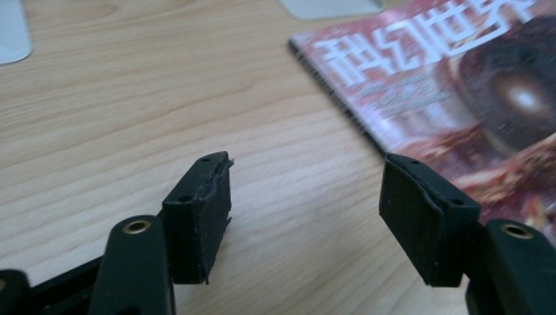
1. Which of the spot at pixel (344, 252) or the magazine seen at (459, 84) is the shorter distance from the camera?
The spot at pixel (344, 252).
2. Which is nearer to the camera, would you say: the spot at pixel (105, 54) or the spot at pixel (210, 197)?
The spot at pixel (210, 197).
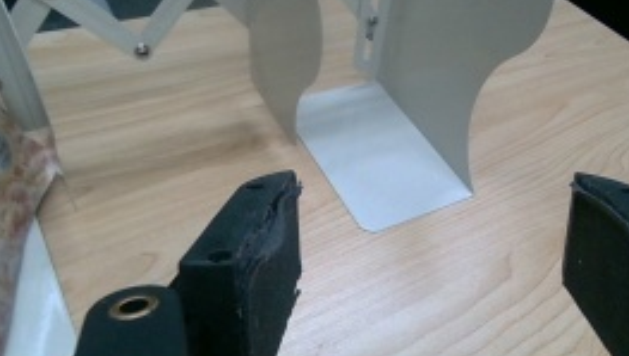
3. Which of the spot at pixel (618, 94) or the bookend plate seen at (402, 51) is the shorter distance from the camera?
The bookend plate seen at (402, 51).
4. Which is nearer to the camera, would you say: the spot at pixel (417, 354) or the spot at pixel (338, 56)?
The spot at pixel (417, 354).
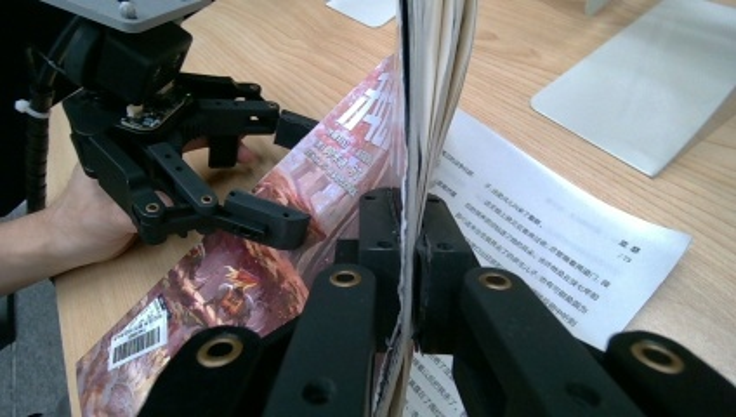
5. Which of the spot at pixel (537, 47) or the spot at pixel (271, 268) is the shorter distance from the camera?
The spot at pixel (271, 268).
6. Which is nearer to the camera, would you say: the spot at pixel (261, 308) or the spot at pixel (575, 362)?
The spot at pixel (575, 362).
